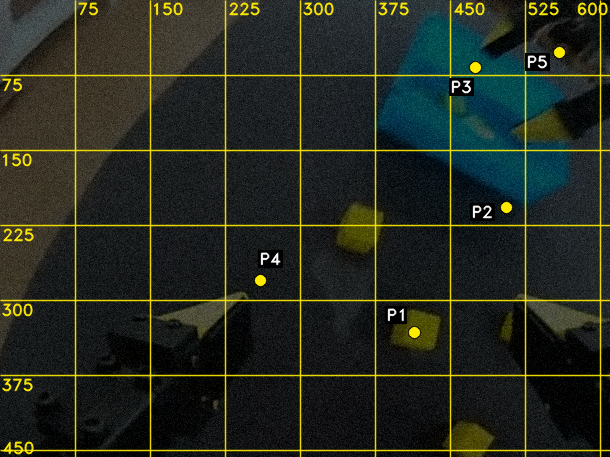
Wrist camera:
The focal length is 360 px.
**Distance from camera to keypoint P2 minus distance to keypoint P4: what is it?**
3.1 inches.

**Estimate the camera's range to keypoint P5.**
71.7 inches.

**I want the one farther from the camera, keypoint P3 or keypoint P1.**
Keypoint P3.

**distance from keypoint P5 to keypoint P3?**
89.7 inches.

